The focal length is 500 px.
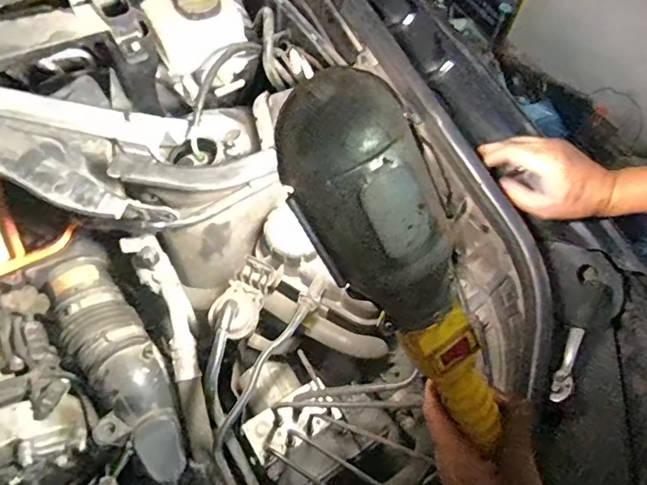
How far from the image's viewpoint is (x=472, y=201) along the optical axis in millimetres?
583

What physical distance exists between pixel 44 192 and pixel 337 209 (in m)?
0.329

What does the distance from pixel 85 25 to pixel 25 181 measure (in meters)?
0.208

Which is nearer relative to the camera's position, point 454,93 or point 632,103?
point 454,93

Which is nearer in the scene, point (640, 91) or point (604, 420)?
point (604, 420)

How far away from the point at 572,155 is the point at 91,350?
1.837 ft

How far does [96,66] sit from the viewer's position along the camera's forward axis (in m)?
0.718

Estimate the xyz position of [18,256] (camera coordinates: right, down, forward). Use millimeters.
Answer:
(-335, 15, 544)

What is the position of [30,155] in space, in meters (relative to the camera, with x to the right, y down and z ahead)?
(-0.282, -0.084, 0.477)

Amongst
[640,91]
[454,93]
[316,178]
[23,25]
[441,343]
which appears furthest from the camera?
[640,91]

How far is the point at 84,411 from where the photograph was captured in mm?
551

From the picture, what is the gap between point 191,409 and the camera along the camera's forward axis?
1.743 ft

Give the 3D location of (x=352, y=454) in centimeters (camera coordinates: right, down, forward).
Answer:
(3.2, 23.4, 54.5)

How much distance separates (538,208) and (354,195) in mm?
364

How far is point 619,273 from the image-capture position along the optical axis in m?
0.556

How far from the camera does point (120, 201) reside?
47.5 cm

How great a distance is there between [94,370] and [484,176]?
0.468m

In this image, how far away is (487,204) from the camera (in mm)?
545

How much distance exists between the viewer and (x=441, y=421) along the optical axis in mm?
371

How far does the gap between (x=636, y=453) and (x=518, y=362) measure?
5.19 inches

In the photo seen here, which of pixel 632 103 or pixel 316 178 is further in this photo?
pixel 632 103

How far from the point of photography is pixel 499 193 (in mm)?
548

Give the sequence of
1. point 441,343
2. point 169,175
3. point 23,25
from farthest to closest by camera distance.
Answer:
point 23,25, point 169,175, point 441,343
